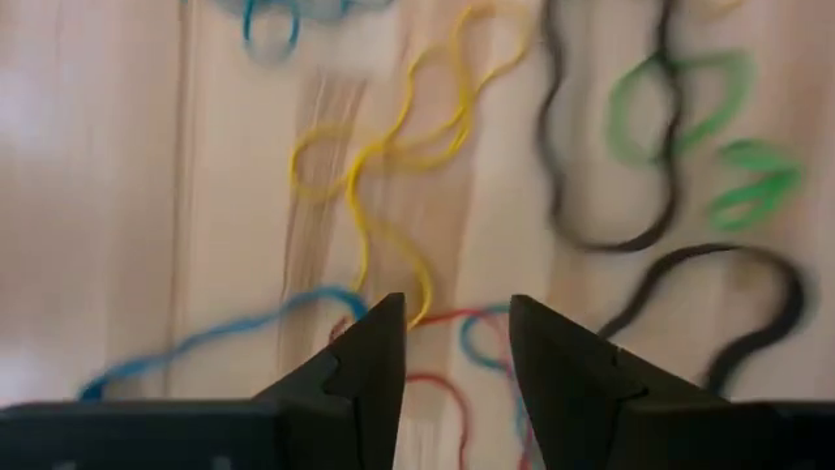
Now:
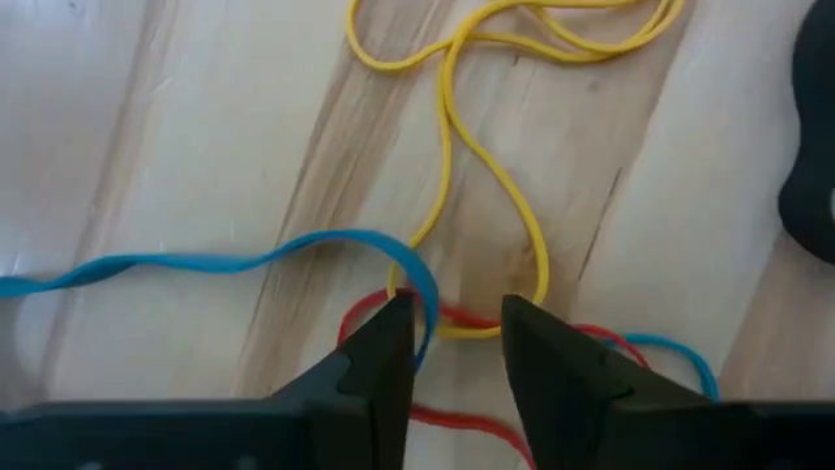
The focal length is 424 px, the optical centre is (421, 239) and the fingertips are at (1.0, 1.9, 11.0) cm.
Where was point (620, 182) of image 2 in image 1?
[462, 232]
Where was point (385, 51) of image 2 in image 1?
[315, 187]
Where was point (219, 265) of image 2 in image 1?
[251, 323]
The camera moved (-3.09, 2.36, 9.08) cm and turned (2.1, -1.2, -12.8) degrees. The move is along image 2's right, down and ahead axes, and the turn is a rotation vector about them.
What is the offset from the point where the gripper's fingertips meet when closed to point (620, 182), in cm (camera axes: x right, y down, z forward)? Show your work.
Same point in image 1: (462, 232)
Lens distortion: small
Without the rotation = (462, 232) rotated by (-2.1, 1.2, 12.8) degrees = (470, 258)
Shift in x = 470 - 620 = -150 px
Pixels from centre = 470 - 421 = 49 px
Depth = (focal length * move right - pixels from centre * move ahead) / shift = (424 * (-3.09) - 49 * 9.08) / (-150) = (-1310.16 - 444.92) / (-150) = -1755.08 / (-150) = 11.7 cm
Right of the camera = (x - centre x) * depth / focal length = (620 - 421) * 11.7 / 424 = 5.5 cm
Down from the camera = (y - centre y) * depth / focal length = (182 - 239) * 11.7 / 424 = -1.6 cm
From the fingertips = (right, down, depth) - fingertips = (5.5, -1.6, 11.7) - (1.0, 1.9, 11.0) = (4.5, -3.5, 0.7) cm
Between the fingers? no
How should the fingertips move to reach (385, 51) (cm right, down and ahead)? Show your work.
Same point in image 1: (315, 187)
Lens distortion: small
Without the rotation = (315, 187) rotated by (-2.1, 1.2, 12.8) degrees = (337, 182)
Shift in y = 182 - 51 = 131 px
Pixels from centre = 182 - 239 = -57 px
Depth = (focal length * move down - pixels from centre * move ahead) / shift = (424 * 2.36 - (-57) * 9.08) / 131 = (1000.64 - (-517.56)) / 131 = 1518.2 / 131 = 11.6 cm
Right of the camera = (x - centre x) * depth / focal length = (385 - 421) * 11.6 / 424 = -1.0 cm
Down from the camera = (y - centre y) * depth / focal length = (51 - 239) * 11.6 / 424 = -5.1 cm
From the fingertips = (right, down, depth) - fingertips = (-1.0, -5.1, 11.6) - (1.0, 1.9, 11.0) = (-2.0, -7.0, 0.6) cm
Between the fingers? no
